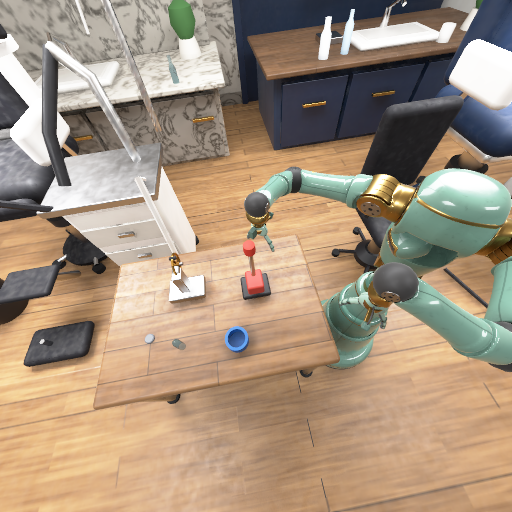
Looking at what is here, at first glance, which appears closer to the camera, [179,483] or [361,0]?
[179,483]

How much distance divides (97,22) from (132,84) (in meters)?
1.055

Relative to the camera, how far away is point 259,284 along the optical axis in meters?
1.026

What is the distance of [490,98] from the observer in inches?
51.04

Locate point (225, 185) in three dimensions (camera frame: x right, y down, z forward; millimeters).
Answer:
(-373, -863, 2722)

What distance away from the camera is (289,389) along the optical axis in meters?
1.528

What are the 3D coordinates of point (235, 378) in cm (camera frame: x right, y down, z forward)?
(-8.4, 50.4, 91.5)

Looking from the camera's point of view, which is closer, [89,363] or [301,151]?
[89,363]

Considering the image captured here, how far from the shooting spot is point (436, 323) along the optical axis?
14.47 inches

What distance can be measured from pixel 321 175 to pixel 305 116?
8.001 feet

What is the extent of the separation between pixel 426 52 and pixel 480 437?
3.327 metres

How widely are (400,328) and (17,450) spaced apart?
275.7 centimetres

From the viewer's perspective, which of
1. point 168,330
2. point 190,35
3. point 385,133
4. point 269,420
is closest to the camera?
point 168,330

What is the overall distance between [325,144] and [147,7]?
258.2 centimetres

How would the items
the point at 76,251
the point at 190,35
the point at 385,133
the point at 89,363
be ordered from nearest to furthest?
the point at 385,133
the point at 89,363
the point at 76,251
the point at 190,35

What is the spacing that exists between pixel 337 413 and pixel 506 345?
139.4cm

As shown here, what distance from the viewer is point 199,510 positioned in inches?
49.03

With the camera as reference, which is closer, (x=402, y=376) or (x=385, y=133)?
(x=385, y=133)

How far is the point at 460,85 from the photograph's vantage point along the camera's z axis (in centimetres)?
144.8

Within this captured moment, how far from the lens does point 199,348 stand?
0.987m

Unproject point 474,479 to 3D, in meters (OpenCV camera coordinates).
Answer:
(1.216, 1.243, 1.238)

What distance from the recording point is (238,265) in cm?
120.5

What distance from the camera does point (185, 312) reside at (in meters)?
1.082
